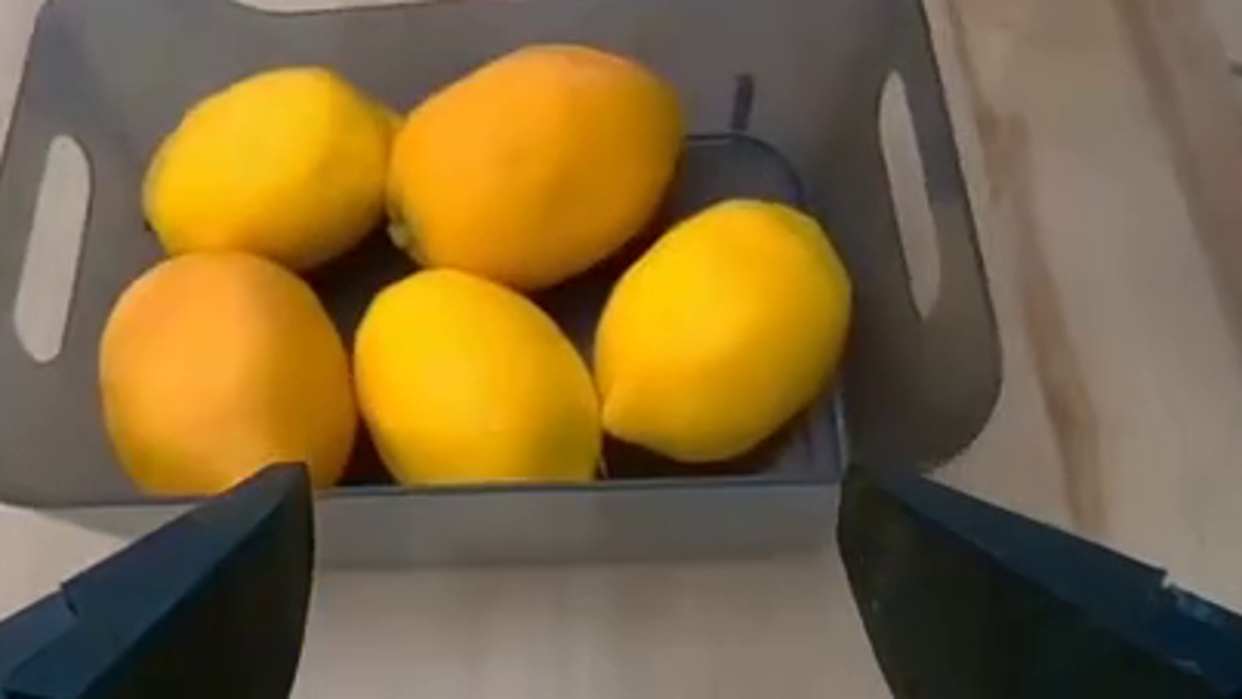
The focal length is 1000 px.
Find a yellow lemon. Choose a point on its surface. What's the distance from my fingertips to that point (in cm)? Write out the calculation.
Where the fingertips would meet: pixel (578, 526), depth ≈ 11.0 cm
Yellow lemon: pixel (269, 167), depth ≈ 24.4 cm
Ahead = object depth − fingertip depth = 24.4 − 11.0 = 13.4 cm
Right of the fingertips ≈ -6.3 cm
Down from the fingertips ≈ -6.4 cm
Straight-line distance = √(ahead² + right² + down²) = √(13.4² + (-6.3)² + (-6.4)²) = 16.1 cm
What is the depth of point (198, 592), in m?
0.07
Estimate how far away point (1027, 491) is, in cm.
23.9
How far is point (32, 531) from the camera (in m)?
0.27
